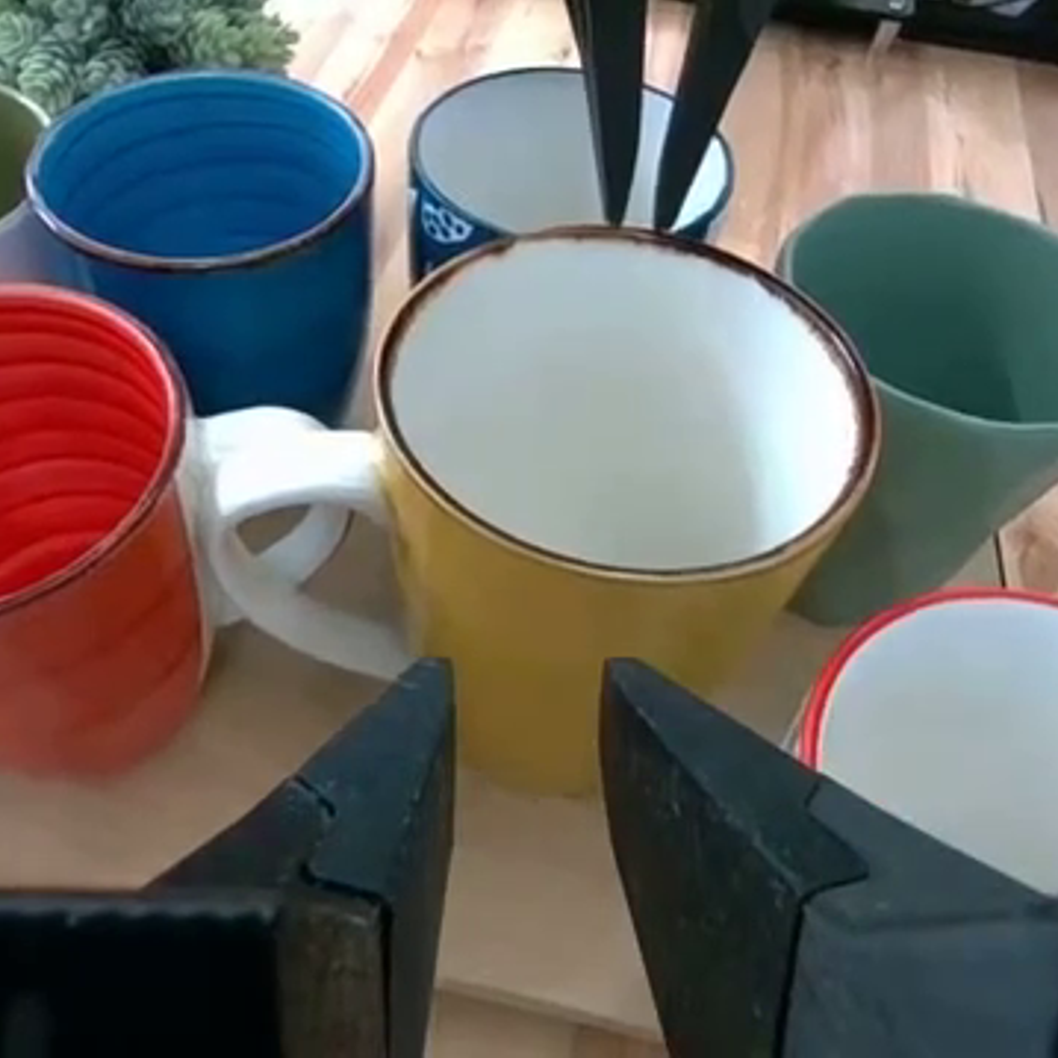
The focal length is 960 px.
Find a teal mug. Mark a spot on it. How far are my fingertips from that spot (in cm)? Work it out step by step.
Where the fingertips would meet: pixel (539, 702), depth ≈ 11.0 cm
Teal mug: pixel (997, 331), depth ≈ 26.2 cm
Forward = object depth - fingertip depth = 26.2 - 11.0 = 15.2 cm
Right of the fingertips ≈ 14.1 cm
Down from the fingertips ≈ -7.6 cm
Distance = √(forward² + right² + down²) = √(15.2² + 14.1² + (-7.6)²) = 22.1 cm
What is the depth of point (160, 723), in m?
0.22
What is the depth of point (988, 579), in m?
0.36
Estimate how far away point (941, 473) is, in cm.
22.2
